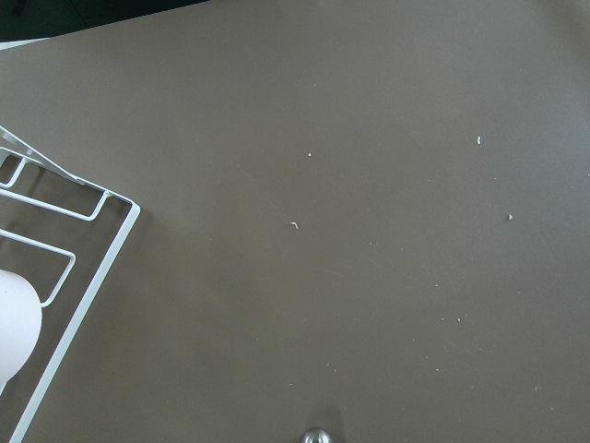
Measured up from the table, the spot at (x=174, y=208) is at 0.0cm.
